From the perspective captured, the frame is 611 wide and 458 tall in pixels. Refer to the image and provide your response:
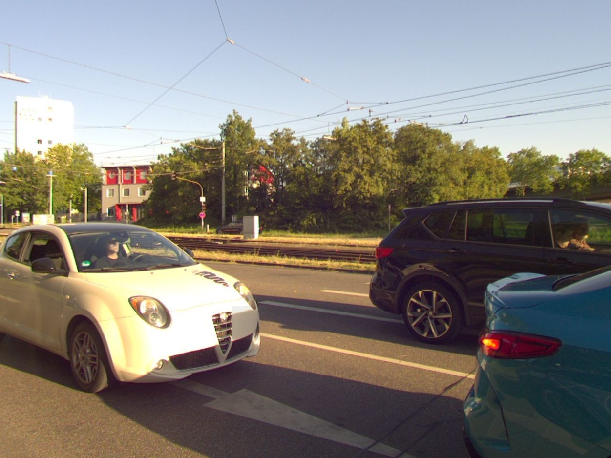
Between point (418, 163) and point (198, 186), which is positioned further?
point (198, 186)

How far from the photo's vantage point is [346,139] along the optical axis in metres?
46.8

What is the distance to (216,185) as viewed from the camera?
206 ft

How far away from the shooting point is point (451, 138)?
165ft

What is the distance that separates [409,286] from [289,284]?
530 centimetres

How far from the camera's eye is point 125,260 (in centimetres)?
604

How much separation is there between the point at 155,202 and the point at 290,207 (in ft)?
82.9

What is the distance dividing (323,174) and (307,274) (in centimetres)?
4583

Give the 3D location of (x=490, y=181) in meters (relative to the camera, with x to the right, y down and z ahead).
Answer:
(22.48, -5.58, 60.28)

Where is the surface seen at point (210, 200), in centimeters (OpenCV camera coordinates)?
(-1272, -371, 6453)

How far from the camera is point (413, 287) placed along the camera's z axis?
5906 millimetres

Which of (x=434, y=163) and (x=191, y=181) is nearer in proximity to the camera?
(x=434, y=163)

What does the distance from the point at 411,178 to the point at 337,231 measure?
8.66 metres

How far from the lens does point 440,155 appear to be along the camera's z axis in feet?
158

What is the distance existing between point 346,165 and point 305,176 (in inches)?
361

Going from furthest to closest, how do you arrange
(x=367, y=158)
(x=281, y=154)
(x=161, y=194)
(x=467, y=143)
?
1. (x=467, y=143)
2. (x=161, y=194)
3. (x=281, y=154)
4. (x=367, y=158)

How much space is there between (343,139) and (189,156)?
2800 cm

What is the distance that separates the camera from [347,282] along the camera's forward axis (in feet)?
38.1

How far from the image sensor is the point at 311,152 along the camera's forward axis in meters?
59.3

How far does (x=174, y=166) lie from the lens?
227 feet

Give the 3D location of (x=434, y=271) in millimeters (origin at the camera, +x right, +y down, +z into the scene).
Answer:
(1494, 477, 5757)

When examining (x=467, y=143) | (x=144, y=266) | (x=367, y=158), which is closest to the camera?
(x=144, y=266)

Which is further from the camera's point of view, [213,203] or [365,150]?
[213,203]
